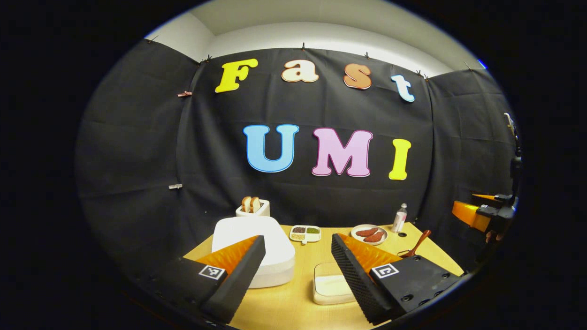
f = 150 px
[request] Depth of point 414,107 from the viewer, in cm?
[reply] 77.2 centimeters
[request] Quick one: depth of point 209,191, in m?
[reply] 0.890 meters
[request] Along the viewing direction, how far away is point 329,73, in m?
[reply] 0.798 meters
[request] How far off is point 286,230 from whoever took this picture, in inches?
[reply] 29.9 inches
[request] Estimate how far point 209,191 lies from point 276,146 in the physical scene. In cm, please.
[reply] 57.4 centimeters
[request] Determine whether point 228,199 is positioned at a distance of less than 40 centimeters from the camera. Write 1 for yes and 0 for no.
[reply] 0
